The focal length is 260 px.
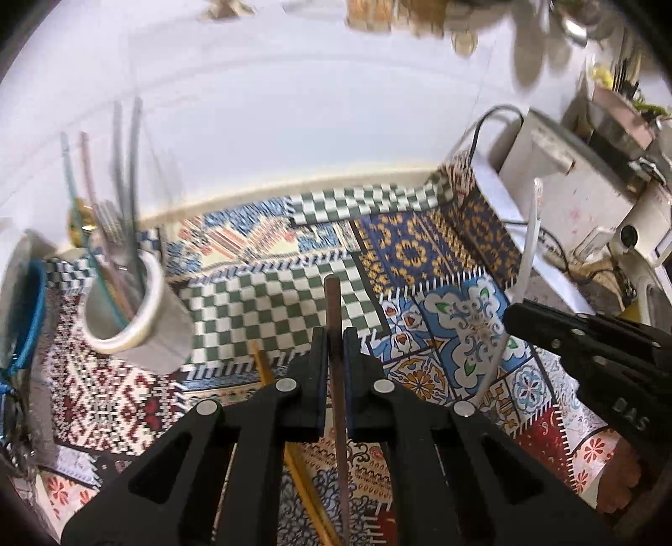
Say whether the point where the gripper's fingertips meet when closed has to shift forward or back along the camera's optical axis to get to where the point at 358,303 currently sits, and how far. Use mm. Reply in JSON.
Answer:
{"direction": "forward", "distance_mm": 137}

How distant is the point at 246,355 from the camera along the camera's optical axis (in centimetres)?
22.3

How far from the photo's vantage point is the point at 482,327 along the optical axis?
0.260m

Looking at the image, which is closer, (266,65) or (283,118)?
(266,65)

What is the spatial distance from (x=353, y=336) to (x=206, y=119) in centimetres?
26.0

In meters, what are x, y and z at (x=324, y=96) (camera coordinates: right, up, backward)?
(-0.013, 0.195, -0.241)

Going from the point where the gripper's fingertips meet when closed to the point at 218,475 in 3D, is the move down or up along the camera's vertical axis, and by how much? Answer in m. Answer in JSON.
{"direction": "down", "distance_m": 0.022}

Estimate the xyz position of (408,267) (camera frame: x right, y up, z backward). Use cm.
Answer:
(8.6, 0.4, -30.3)

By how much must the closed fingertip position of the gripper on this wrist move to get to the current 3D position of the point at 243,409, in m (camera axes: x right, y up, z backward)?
(-0.029, -0.008, 0.062)

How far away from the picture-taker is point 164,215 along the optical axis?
0.886 feet

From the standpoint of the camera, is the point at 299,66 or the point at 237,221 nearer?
the point at 299,66

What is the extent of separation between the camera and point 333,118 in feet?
0.881

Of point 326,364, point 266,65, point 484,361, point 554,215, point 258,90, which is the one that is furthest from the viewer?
point 554,215

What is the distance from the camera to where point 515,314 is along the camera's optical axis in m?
0.118

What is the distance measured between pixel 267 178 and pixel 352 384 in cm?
28.9

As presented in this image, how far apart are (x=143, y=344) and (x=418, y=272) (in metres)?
0.290

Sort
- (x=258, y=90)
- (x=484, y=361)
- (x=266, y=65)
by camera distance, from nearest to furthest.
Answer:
(x=266, y=65) → (x=258, y=90) → (x=484, y=361)

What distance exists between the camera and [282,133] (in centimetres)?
26.4

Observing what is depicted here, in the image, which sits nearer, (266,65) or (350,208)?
(266,65)

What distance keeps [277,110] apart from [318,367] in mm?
264

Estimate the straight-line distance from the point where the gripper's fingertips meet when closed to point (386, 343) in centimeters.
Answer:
12.8

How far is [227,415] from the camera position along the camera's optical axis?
0.066 meters

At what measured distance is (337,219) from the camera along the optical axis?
33.6 cm

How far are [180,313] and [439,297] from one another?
0.882 feet

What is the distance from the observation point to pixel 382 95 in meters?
0.258

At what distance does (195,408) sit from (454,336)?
0.835 feet

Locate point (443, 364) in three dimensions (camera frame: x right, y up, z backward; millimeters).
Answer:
(109, -96, -235)
